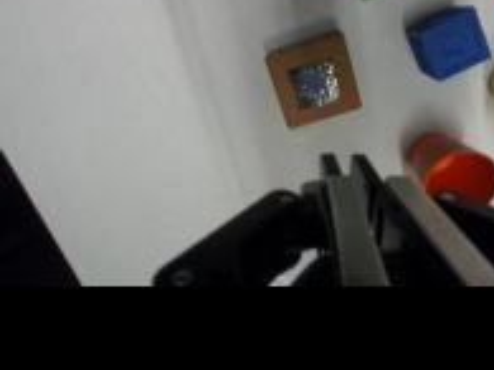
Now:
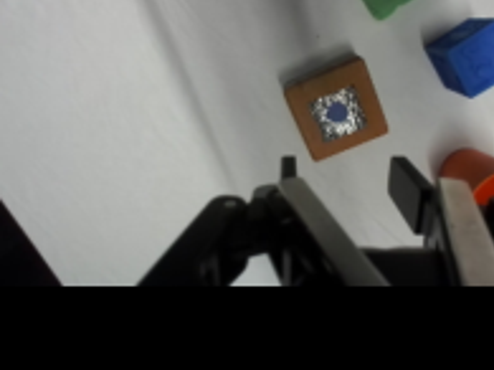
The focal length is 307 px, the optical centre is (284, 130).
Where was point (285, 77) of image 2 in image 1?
[269, 45]
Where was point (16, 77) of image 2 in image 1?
[16, 19]
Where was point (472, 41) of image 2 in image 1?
[445, 26]
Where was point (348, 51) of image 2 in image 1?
[331, 26]
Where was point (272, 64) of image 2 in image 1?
[259, 32]
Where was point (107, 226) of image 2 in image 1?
[92, 172]
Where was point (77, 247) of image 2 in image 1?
[62, 189]
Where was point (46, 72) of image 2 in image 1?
[45, 17]
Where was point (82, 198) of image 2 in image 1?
[70, 143]
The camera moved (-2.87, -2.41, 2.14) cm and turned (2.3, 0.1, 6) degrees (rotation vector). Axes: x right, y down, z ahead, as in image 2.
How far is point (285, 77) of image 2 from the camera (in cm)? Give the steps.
Same point in image 1: (269, 45)
Lens distortion: small
Corrected for the turn = (269, 45) rotated by (-2.3, -0.1, -6) degrees = (261, 60)
Parallax in x = 261 − 285 = -24 px
Pixels from centre = 261 − 284 = -23 px
Depth = (focal length × move right − pixels from centre × move ahead) ÷ parallax = (307 × (-2.87) − (-23) × 2.14) ÷ (-24) = (-881.09 − (-49.22)) ÷ (-24) = -831.87 ÷ (-24) = 34.7 cm
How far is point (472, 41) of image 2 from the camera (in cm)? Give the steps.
Same point in image 1: (445, 26)
Lens distortion: small
Corrected for the turn = (445, 26) rotated by (-2.3, -0.1, -6) degrees = (431, 24)
Parallax in x = 431 − 472 = -41 px
Pixels from centre = 431 − 284 = 147 px
Depth = (focal length × move right − pixels from centre × move ahead) ÷ parallax = (307 × (-2.87) − 147 × 2.14) ÷ (-41) = (-881.09 − 314.58) ÷ (-41) = -1195.67 ÷ (-41) = 29.2 cm
